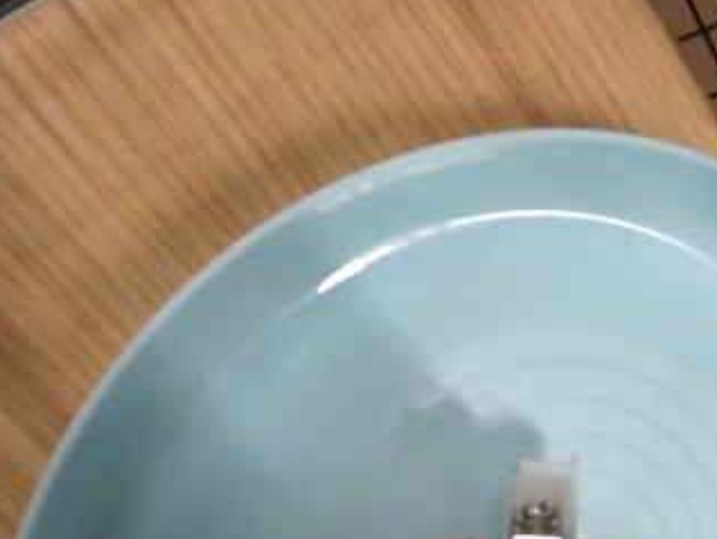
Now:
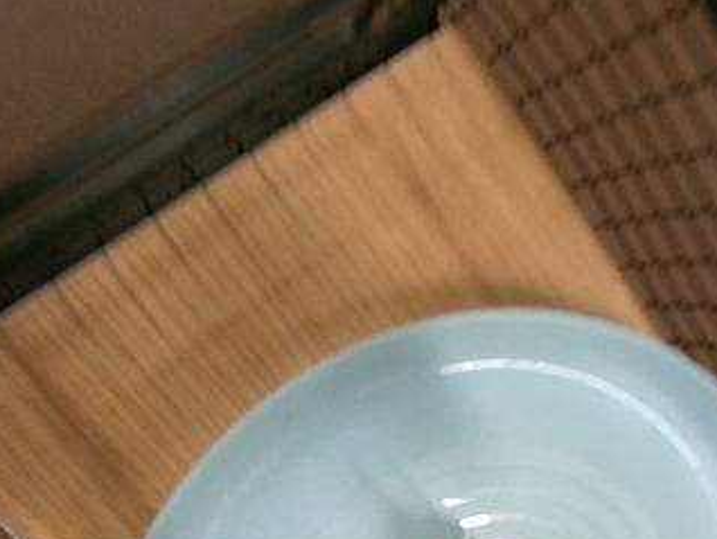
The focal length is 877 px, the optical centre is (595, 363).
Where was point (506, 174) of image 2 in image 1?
out of view
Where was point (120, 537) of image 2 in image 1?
[26, 456]
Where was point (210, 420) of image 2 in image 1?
[153, 290]
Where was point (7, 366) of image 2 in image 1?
out of view
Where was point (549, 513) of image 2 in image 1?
[618, 423]
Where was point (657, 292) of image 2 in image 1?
out of view
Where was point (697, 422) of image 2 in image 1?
out of view
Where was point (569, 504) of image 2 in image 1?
[644, 411]
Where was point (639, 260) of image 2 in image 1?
out of view
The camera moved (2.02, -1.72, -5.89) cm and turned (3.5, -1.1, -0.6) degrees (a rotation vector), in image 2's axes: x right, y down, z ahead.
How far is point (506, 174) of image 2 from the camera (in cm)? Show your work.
In image 1: out of view, so can't triangulate
Estimated depth ≈ 22.4 cm
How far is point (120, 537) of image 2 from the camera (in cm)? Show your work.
In image 1: (26, 456)
Lens distortion: small
With the camera's turn undone = (26, 456) rotated by (-3.5, 1.1, 0.6) degrees = (44, 503)
Parallax in x = 44 - 120 = -76 px
Pixels from centre = 44 - 595 = -551 px
Depth = (focal length × move right - pixels from centre × move ahead) / parallax = (877 × 2.02 - (-551) × (-5.89)) / (-76) = (1771.54 - 3245.39) / (-76) = -1473.85 / (-76) = 19.4 cm
